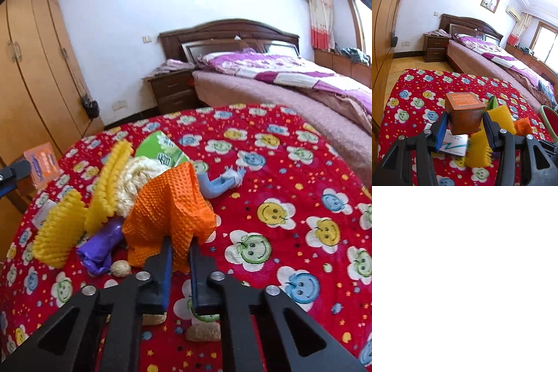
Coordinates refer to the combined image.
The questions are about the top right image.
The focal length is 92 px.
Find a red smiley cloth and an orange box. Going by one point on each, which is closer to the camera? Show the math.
Red smiley cloth: pixel (418, 96), depth ≈ 23.9 cm
Orange box: pixel (464, 112), depth ≈ 10.3 cm
Comparison: 10.3 < 23.9
Closer: orange box
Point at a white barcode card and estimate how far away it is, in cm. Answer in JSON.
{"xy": [453, 144], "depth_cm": 15.1}
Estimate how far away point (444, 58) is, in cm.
170.9
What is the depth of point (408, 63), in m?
1.357
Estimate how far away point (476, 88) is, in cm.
35.2
